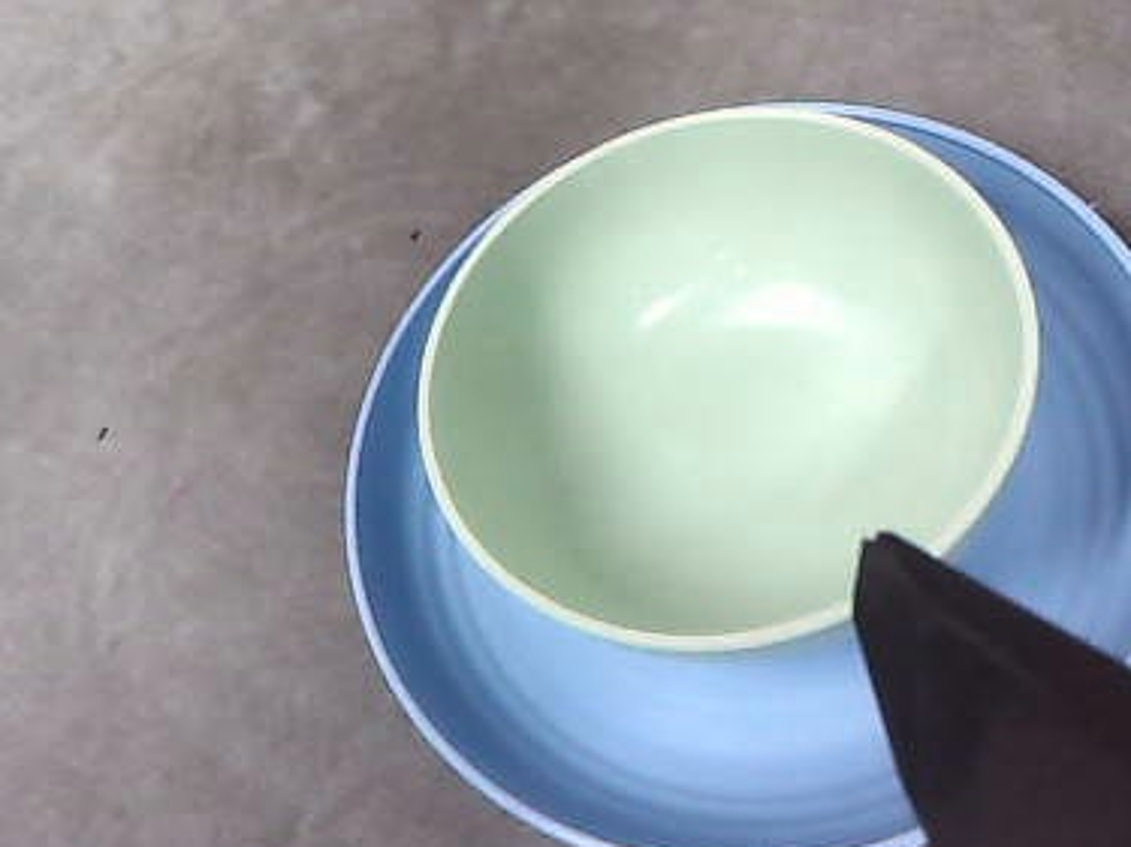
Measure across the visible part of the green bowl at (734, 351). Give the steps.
Actual size ~ 13.9 cm
Edge pixels: (420, 379), (1035, 379)
Size in pixels = 1035 - 420 = 615 px
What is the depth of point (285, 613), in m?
0.382
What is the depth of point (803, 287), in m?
0.358
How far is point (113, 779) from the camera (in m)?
0.375
